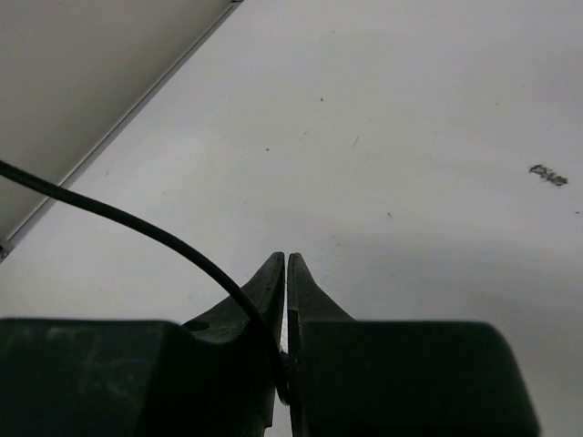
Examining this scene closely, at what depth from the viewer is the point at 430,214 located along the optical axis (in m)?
0.305

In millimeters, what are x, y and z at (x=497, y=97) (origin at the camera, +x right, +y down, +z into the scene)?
(196, -117, 351)

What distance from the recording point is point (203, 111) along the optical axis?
0.502 m

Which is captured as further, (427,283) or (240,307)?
(427,283)

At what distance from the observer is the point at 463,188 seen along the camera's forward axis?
0.309m

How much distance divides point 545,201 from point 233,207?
284 millimetres

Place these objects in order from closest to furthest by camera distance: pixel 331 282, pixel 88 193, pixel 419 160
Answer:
pixel 331 282, pixel 419 160, pixel 88 193

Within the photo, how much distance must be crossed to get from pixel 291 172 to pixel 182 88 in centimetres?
28.8

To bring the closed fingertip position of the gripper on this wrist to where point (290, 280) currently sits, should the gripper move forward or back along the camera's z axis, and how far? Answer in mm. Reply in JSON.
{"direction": "back", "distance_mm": 38}

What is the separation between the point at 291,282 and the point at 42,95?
0.597 meters

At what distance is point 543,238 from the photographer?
10.42 inches

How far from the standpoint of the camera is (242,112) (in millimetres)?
470

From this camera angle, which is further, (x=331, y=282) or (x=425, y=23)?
(x=425, y=23)

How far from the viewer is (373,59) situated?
0.445 meters

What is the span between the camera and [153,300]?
0.350 meters

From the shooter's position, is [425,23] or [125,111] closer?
[425,23]

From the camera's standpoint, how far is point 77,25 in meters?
0.534

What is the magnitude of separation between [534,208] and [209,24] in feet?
2.205

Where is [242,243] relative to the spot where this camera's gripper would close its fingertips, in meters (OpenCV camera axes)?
(-0.050, 0.008, 0.204)

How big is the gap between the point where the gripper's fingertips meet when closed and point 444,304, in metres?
0.166

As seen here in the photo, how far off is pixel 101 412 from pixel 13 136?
0.637 meters

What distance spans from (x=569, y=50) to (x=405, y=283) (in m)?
0.298

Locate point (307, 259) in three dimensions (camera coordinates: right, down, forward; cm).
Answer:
(0.7, 3.9, 32.0)

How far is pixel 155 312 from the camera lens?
34.1 cm

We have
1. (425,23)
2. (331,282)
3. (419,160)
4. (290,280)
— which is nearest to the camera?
(290,280)

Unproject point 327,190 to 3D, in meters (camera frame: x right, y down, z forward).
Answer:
(0.028, -0.025, 0.355)

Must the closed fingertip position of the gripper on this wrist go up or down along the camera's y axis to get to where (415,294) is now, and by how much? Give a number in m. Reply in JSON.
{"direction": "down", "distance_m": 0.041}
